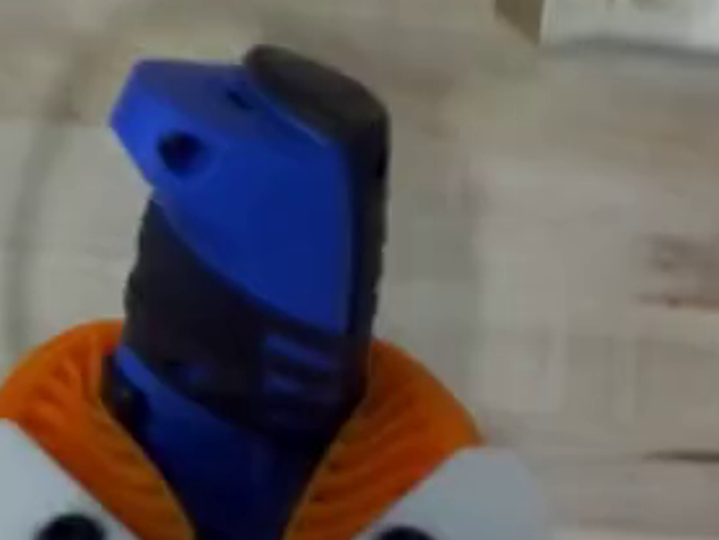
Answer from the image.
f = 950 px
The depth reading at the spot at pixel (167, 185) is 6 inches.
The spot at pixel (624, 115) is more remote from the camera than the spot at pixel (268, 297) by 8 inches.
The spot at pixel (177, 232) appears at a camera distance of 6 inches.
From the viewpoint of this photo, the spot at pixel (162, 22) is 13 inches away.
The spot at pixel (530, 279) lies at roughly 15 inches from the camera.
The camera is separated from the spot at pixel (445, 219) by 15 inches.
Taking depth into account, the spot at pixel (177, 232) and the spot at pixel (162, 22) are 8 inches apart.
